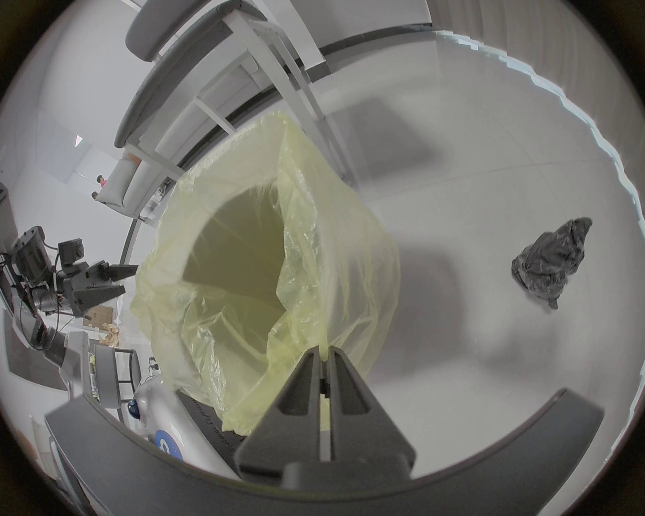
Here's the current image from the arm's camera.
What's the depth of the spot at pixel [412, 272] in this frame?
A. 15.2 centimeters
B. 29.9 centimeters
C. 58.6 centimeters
B.
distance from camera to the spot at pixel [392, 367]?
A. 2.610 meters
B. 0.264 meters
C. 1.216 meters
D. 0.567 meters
B.
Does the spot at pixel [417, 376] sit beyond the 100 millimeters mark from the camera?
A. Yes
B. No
A.
